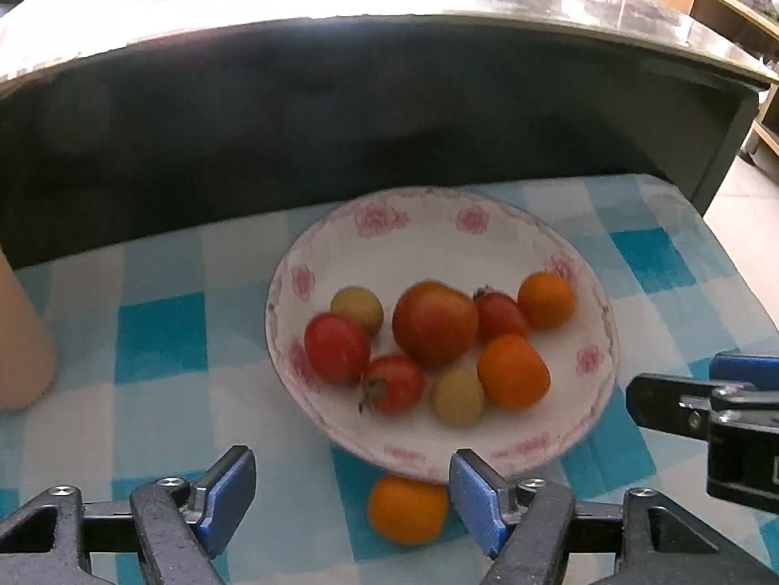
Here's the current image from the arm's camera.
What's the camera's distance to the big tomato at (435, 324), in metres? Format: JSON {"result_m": 0.232}
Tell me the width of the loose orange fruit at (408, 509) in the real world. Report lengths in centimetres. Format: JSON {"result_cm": 3.4}
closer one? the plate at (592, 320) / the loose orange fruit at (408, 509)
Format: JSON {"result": "loose orange fruit"}
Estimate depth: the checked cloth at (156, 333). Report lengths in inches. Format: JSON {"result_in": 10.7}
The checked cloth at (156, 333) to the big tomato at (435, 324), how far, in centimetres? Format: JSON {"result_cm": 15.6}
